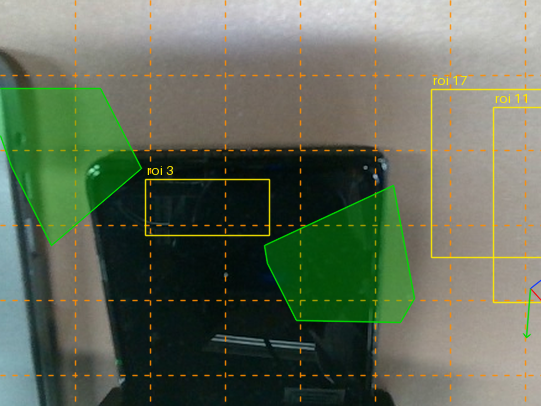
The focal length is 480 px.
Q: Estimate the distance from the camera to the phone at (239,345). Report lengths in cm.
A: About 12.2 cm
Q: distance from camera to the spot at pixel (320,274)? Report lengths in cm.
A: About 11.5 cm
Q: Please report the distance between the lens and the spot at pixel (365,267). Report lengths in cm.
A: About 11.4 cm
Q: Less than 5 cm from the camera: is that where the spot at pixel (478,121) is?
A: No
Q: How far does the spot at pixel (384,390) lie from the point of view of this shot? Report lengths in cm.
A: About 14.1 cm
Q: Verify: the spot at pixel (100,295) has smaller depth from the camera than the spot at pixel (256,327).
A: No
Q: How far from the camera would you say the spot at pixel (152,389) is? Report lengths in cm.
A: About 12.9 cm
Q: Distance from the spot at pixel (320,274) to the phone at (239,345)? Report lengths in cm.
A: About 2.9 cm
